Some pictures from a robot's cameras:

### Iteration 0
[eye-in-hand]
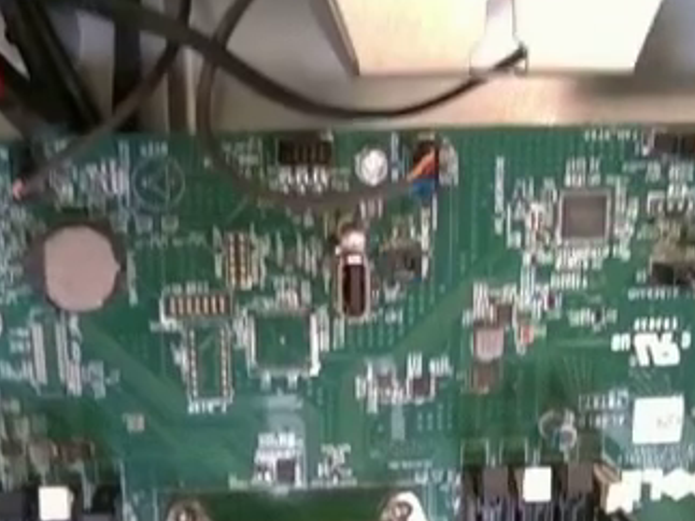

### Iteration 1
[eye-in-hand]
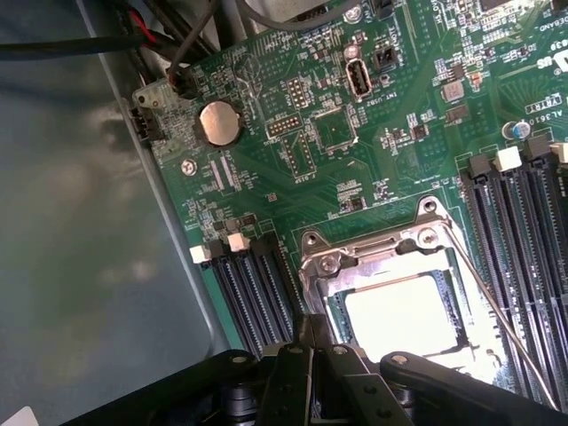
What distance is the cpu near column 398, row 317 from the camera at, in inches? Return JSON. {"result_in": 6}
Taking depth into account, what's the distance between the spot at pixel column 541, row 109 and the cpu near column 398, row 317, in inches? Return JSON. {"result_in": 4}
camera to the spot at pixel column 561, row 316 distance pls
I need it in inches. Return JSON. {"result_in": 6}
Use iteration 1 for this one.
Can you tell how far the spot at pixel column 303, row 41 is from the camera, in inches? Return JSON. {"result_in": 6}
